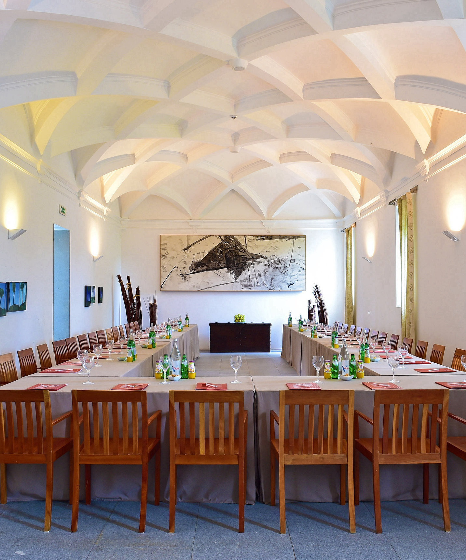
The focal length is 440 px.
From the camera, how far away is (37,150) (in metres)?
7.18

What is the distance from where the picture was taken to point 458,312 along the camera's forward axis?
21.5 feet

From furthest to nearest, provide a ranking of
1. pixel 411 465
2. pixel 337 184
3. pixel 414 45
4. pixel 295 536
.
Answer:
pixel 337 184, pixel 414 45, pixel 411 465, pixel 295 536

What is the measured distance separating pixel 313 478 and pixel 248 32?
4.87 m

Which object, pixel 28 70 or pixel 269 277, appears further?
pixel 269 277

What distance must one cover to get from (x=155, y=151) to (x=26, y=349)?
519 cm

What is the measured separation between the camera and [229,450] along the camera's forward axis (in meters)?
3.02

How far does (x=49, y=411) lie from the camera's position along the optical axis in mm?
3023

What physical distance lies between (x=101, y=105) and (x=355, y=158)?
5329mm

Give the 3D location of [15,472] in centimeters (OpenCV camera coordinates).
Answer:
(-172, 152, 343)

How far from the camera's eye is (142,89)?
6.28 m

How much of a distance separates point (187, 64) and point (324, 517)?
18.9 ft

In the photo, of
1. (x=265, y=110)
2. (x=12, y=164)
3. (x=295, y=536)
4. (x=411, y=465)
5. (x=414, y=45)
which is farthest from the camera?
(x=265, y=110)

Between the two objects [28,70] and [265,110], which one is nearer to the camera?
[28,70]

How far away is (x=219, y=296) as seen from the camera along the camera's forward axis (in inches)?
530

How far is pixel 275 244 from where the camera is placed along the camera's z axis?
44.3 ft

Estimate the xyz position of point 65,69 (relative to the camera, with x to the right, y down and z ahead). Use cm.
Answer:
(-218, -275, 567)

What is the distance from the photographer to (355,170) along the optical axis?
9648mm

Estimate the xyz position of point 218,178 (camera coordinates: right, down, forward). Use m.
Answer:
(-0.40, -2.74, 11.81)

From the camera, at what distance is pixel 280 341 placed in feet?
43.9

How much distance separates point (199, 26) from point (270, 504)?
5.04 metres

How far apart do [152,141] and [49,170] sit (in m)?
2.44

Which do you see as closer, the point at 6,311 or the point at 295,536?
the point at 295,536
